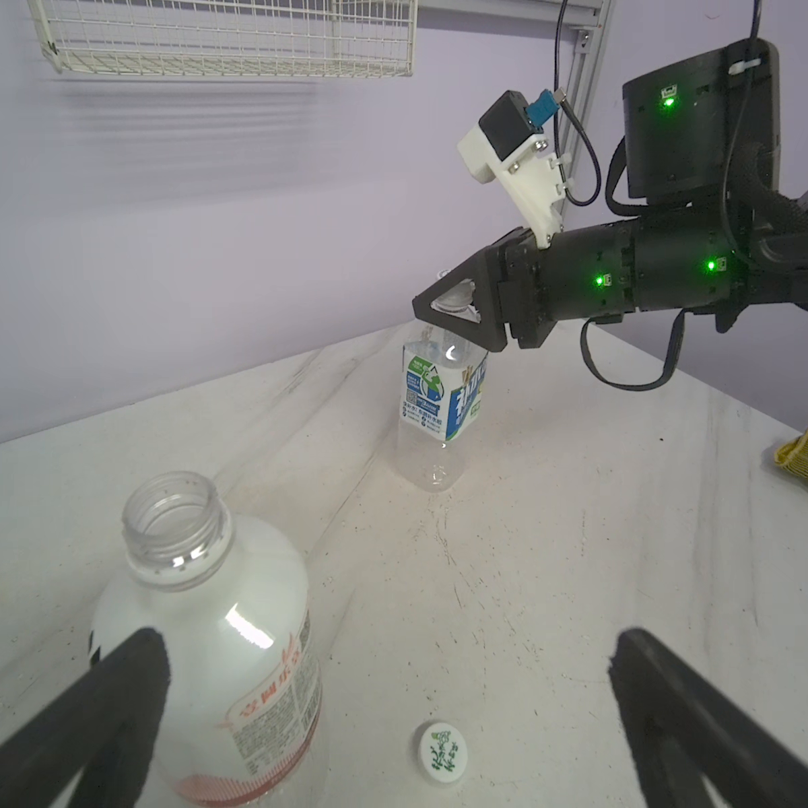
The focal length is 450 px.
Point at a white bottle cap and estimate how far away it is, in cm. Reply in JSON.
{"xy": [444, 750], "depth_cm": 27.5}
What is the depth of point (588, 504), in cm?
44.8
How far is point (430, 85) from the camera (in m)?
0.584
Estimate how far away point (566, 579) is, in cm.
38.3
